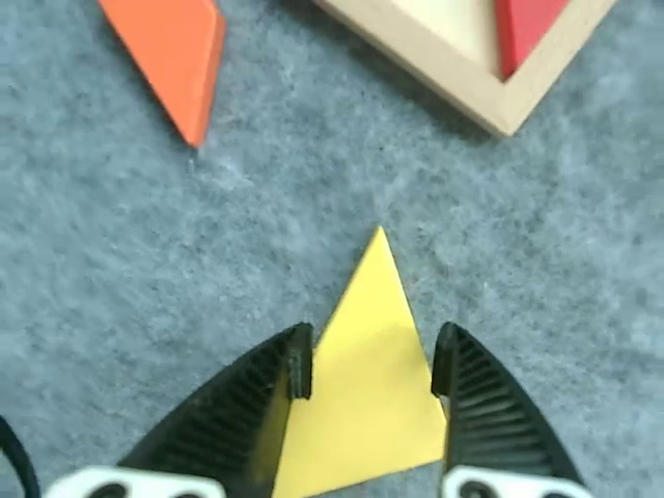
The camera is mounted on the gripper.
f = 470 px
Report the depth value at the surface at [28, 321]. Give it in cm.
14.0 cm

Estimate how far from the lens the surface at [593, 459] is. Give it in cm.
13.8 cm

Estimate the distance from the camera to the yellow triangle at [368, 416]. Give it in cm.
12.8 cm

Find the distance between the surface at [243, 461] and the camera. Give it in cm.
7.9 cm

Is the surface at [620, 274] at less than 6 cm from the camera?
no

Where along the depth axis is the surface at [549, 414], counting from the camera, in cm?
13.7 cm

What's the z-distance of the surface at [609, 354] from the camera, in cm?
13.4 cm

